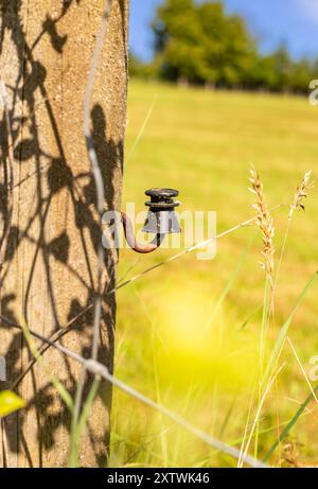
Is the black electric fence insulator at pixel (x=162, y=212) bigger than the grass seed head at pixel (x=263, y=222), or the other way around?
Of the black electric fence insulator at pixel (x=162, y=212) and the grass seed head at pixel (x=263, y=222), the bigger one in real life is the grass seed head.
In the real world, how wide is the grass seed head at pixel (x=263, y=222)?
A grasp on the grass seed head at pixel (x=263, y=222) requires a jaw opening of about 13 mm.
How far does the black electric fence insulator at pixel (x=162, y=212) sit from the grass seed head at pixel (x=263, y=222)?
The distance from the grass seed head at pixel (x=263, y=222) to the black electric fence insulator at pixel (x=162, y=212) is 120 mm.
